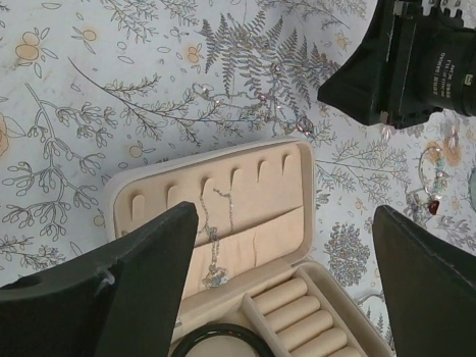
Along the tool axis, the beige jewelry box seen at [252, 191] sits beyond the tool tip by 9.4 cm.
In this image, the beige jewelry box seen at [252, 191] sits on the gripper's left.
